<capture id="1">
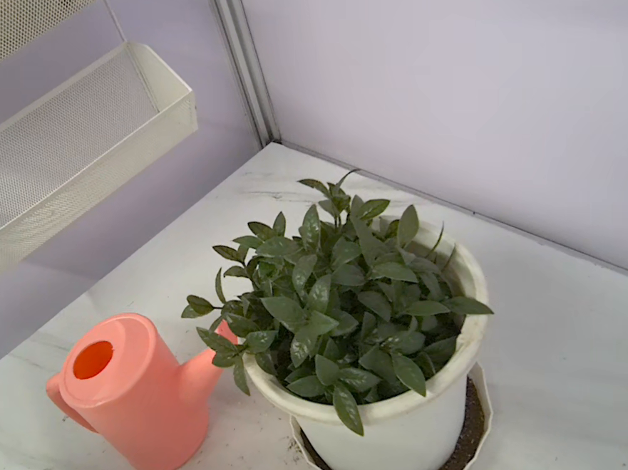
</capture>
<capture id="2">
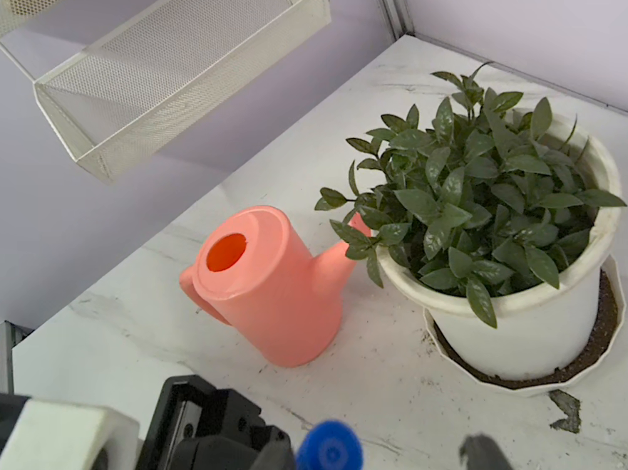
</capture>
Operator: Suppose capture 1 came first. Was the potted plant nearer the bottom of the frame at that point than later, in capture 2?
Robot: yes
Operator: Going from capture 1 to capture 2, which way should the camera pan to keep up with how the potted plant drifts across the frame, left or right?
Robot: right
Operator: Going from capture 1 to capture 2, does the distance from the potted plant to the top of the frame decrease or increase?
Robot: decrease
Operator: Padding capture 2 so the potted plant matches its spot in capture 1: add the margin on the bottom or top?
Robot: top
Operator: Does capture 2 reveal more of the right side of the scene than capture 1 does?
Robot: no
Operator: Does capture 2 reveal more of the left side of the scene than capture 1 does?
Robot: yes
